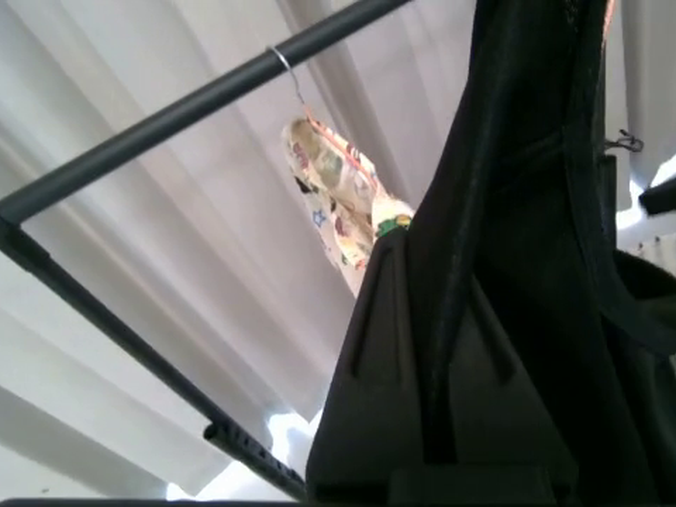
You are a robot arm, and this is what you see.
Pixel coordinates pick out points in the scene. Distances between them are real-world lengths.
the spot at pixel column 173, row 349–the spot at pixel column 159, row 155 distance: 50 centimetres
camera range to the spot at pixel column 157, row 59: 79 centimetres
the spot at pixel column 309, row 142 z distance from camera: 53 centimetres
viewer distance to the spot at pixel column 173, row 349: 117 centimetres
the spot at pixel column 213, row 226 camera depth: 103 centimetres
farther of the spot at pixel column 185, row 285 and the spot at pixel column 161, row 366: The spot at pixel column 185, row 285
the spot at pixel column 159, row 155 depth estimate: 91 centimetres
